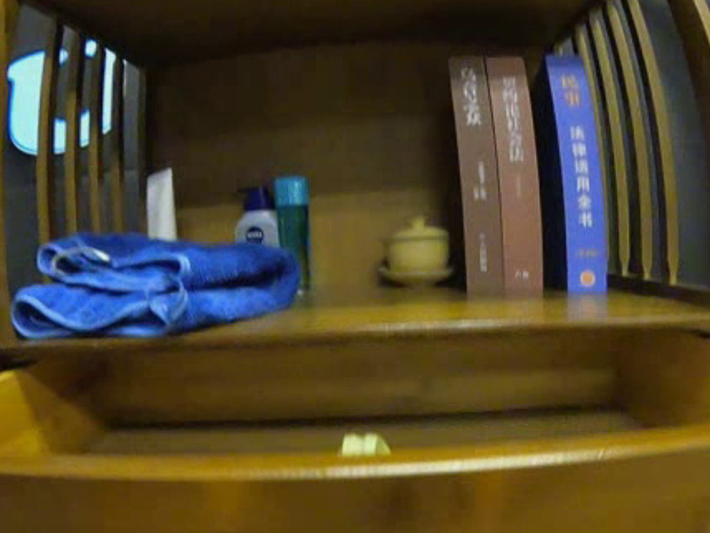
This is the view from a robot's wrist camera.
pixel 484,273 or pixel 389,194 nearer camera: pixel 484,273
farther of pixel 196,120 and pixel 38,169: pixel 196,120
pixel 480,85 distance to camera: 50 cm
pixel 149,154 distance from lens: 66 cm
line length pixel 480,85 to pixel 5,373: 49 cm
pixel 5,373 z-depth: 32 cm
Distance (pixel 389,194, pixel 149,154): 31 cm
real distance pixel 196,120 to pixel 38,169: 28 cm
